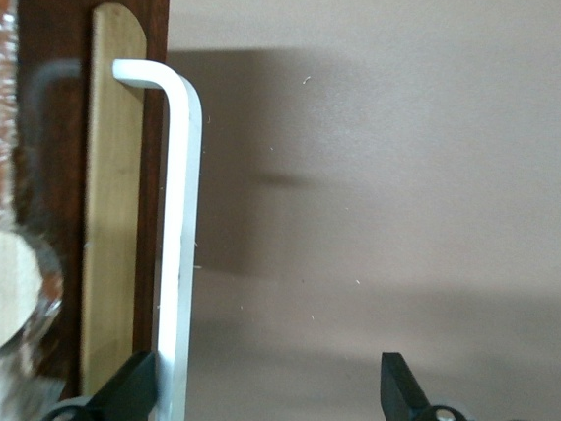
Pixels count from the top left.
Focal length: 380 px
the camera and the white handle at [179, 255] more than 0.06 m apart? yes
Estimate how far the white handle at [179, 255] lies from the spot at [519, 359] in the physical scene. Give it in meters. 0.236 m
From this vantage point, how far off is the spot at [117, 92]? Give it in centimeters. 14.5 cm
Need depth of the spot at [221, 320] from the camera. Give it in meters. 0.303 m
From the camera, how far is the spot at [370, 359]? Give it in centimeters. 27.2 cm
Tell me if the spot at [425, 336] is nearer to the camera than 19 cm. no
